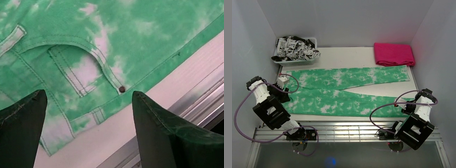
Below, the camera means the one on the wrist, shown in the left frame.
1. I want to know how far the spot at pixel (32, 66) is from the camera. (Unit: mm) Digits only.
206
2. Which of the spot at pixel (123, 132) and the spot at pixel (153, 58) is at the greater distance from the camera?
spot at pixel (123, 132)
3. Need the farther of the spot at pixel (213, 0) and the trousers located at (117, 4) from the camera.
spot at pixel (213, 0)
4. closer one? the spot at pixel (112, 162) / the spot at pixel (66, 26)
spot at pixel (66, 26)
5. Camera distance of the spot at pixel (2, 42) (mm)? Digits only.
180
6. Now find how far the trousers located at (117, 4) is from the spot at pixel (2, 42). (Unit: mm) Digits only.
114
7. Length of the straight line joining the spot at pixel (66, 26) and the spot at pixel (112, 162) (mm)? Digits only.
193
